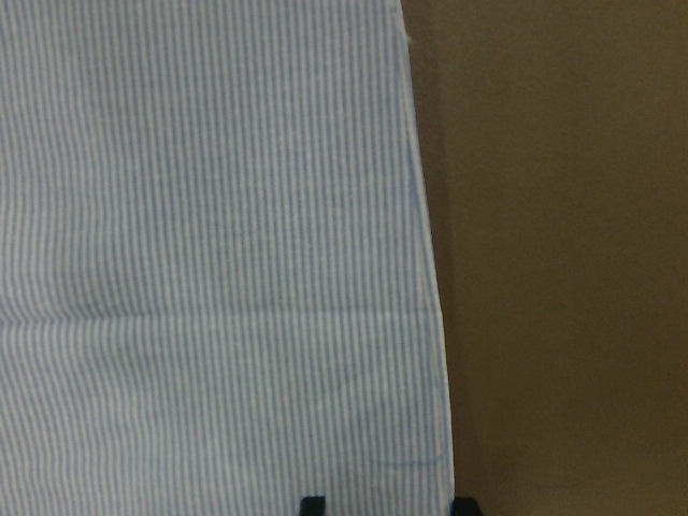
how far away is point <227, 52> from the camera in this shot 15 cm
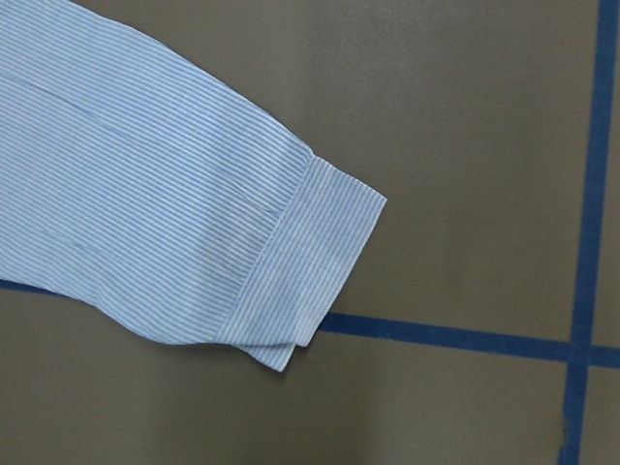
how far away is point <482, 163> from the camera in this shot 22 cm
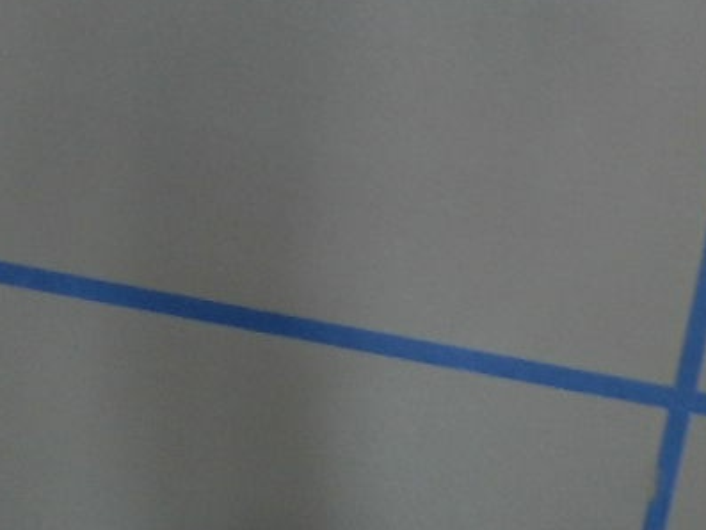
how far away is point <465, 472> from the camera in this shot 37 cm
